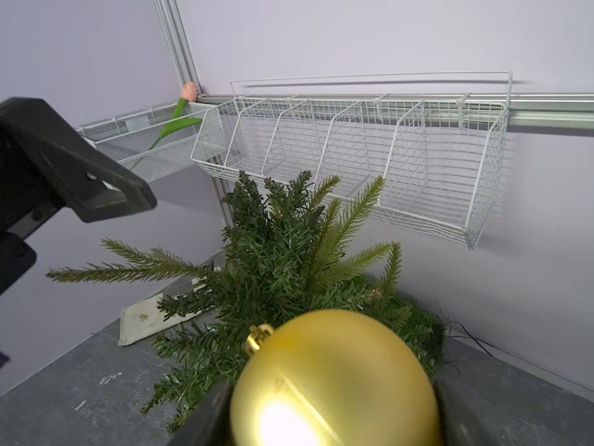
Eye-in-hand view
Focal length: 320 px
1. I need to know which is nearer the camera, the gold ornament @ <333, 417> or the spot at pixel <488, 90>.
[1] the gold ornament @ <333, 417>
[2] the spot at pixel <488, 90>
1
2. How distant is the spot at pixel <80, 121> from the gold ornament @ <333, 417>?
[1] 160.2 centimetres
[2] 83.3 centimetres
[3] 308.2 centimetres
2
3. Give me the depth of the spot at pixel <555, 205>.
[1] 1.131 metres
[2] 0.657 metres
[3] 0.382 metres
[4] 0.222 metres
3
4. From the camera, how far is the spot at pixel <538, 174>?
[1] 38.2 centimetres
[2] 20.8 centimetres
1
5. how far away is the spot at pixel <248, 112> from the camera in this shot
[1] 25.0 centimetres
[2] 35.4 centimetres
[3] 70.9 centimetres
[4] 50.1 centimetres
3
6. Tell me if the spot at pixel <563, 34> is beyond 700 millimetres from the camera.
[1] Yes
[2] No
2
